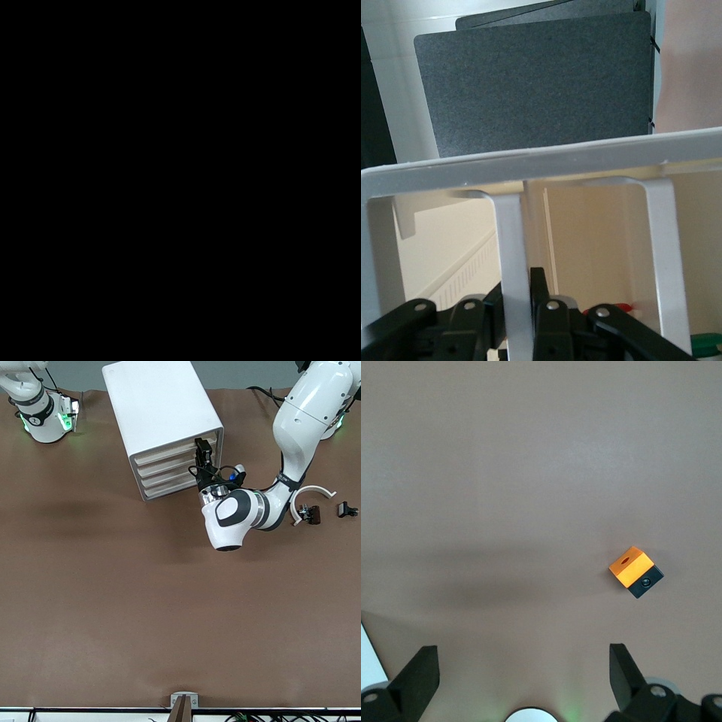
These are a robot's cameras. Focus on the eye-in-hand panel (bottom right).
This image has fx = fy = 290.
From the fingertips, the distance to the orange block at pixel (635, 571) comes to 0.446 meters.
